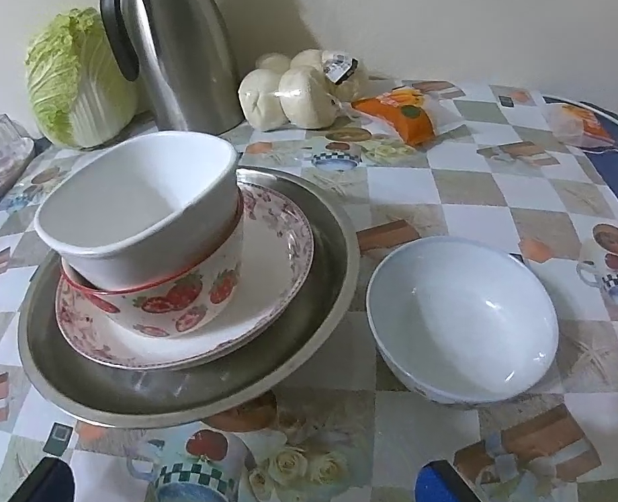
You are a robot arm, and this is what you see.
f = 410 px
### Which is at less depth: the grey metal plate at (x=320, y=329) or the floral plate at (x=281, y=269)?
the grey metal plate

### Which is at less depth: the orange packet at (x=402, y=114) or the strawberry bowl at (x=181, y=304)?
the strawberry bowl

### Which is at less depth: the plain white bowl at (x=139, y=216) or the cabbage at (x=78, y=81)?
the plain white bowl

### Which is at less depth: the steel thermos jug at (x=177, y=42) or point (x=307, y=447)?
point (x=307, y=447)

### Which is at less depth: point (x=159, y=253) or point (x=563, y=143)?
point (x=159, y=253)

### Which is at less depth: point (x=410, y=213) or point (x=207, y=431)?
point (x=207, y=431)

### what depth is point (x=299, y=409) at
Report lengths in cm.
23.9cm

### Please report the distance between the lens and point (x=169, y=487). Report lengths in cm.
20.4cm

